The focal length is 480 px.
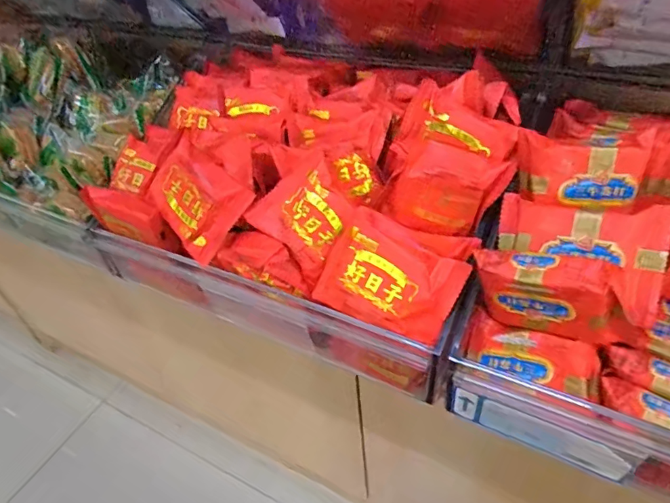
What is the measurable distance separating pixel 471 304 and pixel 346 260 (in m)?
0.079

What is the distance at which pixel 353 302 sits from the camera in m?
0.293

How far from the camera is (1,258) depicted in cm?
113.5

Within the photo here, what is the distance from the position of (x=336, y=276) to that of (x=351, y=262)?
15mm

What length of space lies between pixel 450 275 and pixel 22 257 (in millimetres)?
1251

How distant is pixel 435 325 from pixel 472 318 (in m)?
0.028

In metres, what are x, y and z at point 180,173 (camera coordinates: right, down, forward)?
(-0.107, -0.054, 0.333)

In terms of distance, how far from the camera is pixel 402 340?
0.291 metres

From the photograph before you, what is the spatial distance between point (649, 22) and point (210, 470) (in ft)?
3.522

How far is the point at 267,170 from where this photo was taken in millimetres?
350

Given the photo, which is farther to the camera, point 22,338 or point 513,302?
point 22,338

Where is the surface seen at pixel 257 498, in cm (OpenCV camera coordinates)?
(-16.9, 54.0, 105.1)

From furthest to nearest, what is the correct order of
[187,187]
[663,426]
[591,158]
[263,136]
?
[263,136]
[187,187]
[591,158]
[663,426]

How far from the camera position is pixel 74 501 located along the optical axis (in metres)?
0.878

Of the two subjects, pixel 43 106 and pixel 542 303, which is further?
pixel 43 106

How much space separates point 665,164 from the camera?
28.6 cm

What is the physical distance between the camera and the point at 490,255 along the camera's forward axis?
0.262m

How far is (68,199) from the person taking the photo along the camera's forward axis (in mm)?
412

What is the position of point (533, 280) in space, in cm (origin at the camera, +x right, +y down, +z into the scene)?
(10.0, 1.4, 24.7)

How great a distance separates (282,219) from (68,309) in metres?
1.365

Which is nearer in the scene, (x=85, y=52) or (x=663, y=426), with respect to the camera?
(x=663, y=426)

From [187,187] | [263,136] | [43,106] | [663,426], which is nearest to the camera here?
[663,426]

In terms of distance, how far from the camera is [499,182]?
0.293 meters
